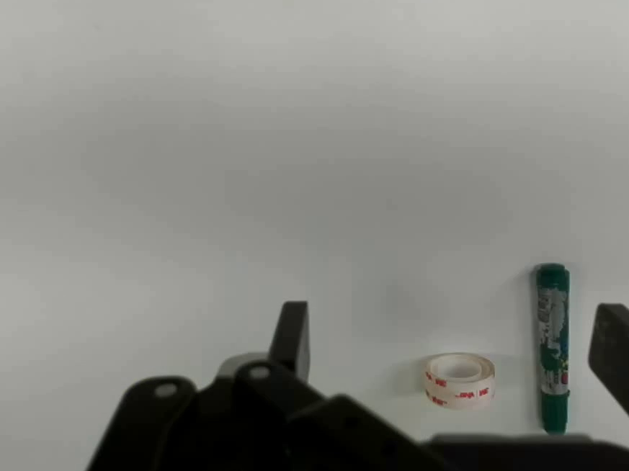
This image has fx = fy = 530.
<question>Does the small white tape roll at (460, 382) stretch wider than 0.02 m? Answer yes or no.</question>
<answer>yes</answer>
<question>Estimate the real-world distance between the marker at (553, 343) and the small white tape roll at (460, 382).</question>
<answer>~0.068 m</answer>
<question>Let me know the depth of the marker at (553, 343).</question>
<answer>~0.335 m</answer>
